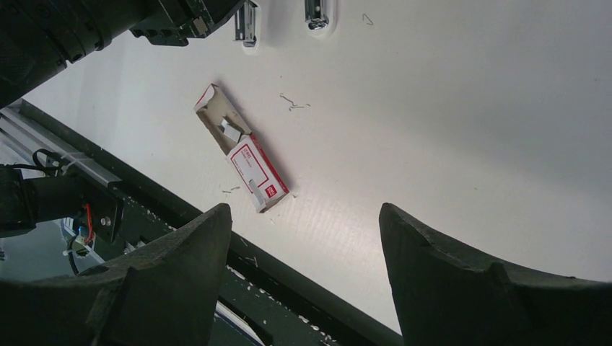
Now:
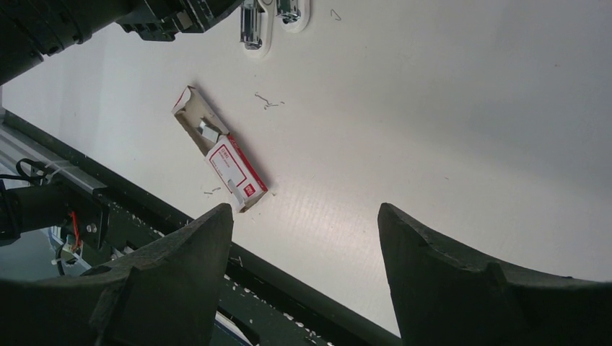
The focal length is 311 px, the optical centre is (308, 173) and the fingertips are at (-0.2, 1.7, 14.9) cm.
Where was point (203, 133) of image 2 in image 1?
[224, 131]
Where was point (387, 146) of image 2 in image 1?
[413, 153]
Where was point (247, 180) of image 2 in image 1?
[269, 181]
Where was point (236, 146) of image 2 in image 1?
[258, 146]
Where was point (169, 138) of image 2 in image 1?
[190, 135]
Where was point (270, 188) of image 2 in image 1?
[291, 190]
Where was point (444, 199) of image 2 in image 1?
[469, 208]
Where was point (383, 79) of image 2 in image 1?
[411, 85]
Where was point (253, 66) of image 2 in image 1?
[279, 68]
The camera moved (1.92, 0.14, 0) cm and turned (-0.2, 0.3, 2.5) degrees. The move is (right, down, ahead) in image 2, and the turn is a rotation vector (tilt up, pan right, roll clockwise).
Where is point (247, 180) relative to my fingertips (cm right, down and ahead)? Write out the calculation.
Match in image 1: (269, 181)
Lens distortion: small
With the camera's turn undone = (269, 181) rotated by (0.2, -0.3, -2.5) degrees = (268, 182)
Parallax in x = 268 − 247 = 21 px
Pixels from centre = 268 − 308 = -40 px
Depth = (focal length × move right − pixels from centre × move ahead) ÷ parallax = (311 × 1.92 − (-40) × 0) ÷ 21 = (597.12 − 0) ÷ 21 = 597.12 ÷ 21 = 28.4 cm
Right of the camera = (x − centre x) × depth ÷ focal length = (247 − 308) × 28.4 ÷ 311 = -5.6 cm
Down from the camera = (y − centre y) × depth ÷ focal length = (180 − 173) × 28.4 ÷ 311 = 0.6 cm
From the fingertips = (right, down, depth) − fingertips = (-5.6, 0.6, 28.4) − (-0.2, 1.7, 14.9) = (-5.4, -1.1, 13.5) cm
Would closing now pinch that exact spot? no
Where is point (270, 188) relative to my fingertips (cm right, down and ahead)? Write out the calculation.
Match in image 1: (291, 190)
Lens distortion: small
With the camera's turn undone = (291, 190) rotated by (0.2, -0.3, -2.5) degrees = (290, 190)
Parallax in x = 290 − 270 = 20 px
Pixels from centre = 290 − 308 = -18 px
Depth = (focal length × move right − pixels from centre × move ahead) ÷ parallax = (311 × 1.92 − (-18) × 0) ÷ 20 = (597.12 − 0) ÷ 20 = 597.12 ÷ 20 = 29.9 cm
Right of the camera = (x − centre x) × depth ÷ focal length = (270 − 308) × 29.9 ÷ 311 = -3.7 cm
Down from the camera = (y − centre y) × depth ÷ focal length = (188 − 173) × 29.9 ÷ 311 = 1.4 cm
From the fingertips = (right, down, depth) − fingertips = (-3.7, 1.4, 29.9) − (-0.2, 1.7, 14.9) = (-3.5, -0.3, 15.0) cm
Would closing now pinch that exact spot? no
